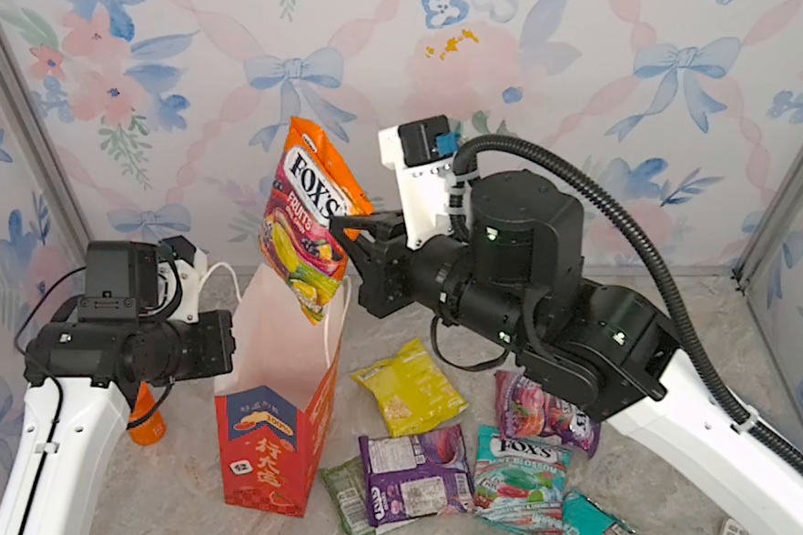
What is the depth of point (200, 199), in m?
1.147
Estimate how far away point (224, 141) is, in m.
1.065
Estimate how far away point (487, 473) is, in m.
0.956
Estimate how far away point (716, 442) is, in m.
0.436
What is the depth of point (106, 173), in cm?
110.5
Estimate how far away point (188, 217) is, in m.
1.185
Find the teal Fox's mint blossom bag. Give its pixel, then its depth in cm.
(517, 487), 92.5 cm
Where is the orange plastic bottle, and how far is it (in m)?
(152, 430), 0.987 m
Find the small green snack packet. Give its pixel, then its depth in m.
(344, 479), 0.963 m
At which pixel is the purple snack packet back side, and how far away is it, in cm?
(418, 475), 94.4 cm
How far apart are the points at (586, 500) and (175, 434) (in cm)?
60.2
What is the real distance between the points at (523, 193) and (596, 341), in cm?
10.6
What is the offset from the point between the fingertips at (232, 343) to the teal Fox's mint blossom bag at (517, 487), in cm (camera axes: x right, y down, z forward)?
35.8, 19.6, 13.4
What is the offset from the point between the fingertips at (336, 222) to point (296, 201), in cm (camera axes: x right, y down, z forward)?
-3.8, -2.4, 2.7
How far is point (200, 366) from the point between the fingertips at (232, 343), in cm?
10.3
